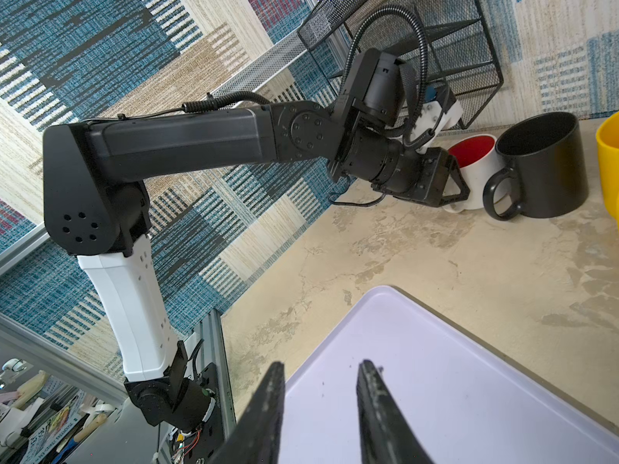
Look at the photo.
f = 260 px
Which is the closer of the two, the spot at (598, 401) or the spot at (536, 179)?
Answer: The spot at (598, 401) is nearer.
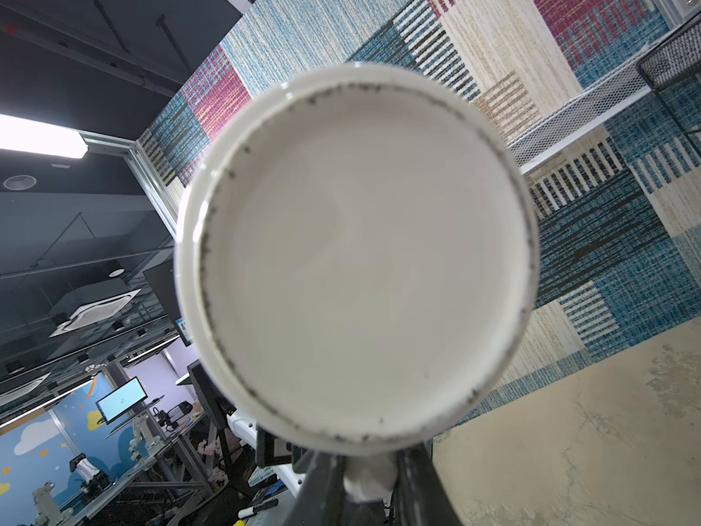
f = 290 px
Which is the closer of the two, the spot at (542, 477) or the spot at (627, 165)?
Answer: The spot at (542, 477) is nearer.
